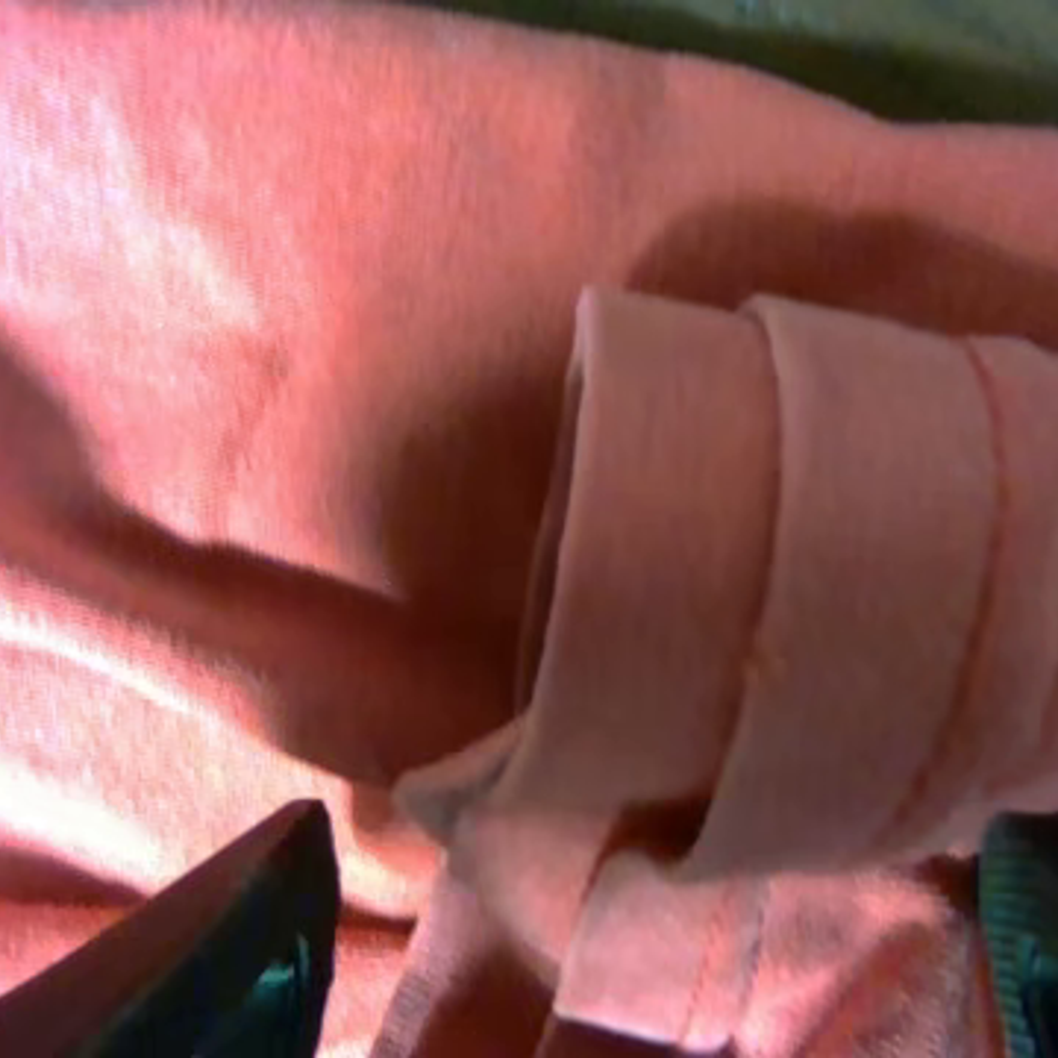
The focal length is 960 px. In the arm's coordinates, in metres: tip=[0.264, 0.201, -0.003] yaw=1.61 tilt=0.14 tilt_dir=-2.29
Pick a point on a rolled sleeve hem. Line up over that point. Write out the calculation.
Rolled sleeve hem: pixel (812, 589)
Spot straight below the gripper: (653, 875)
Error right in the picture ~ 0.012 m
Error up in the picture ~ 0.038 m
Picture right, in the arm's axes = (cos(yaw), sin(yaw)) = (cos(1.61), sin(1.61)) = (-0.039, 0.999)
Picture up, in the arm's axes = (-sin(yaw), cos(yaw)) = (-0.999, -0.039)
Move = error right * picture right + error up * picture up = 0.012 * (-0.039, 0.999) + 0.038 * (-0.999, -0.039) = (-0.038, 0.011) m
Target = tip + move = (0.264, 0.201) + (-0.038, 0.011) = (0.226, 0.212) m
Distance to move = sqrt((-0.038)**2 + 0.011**2) = 0.040 m
Already lined up (within 0.02 m)? 0.040 >= 0.02, so no
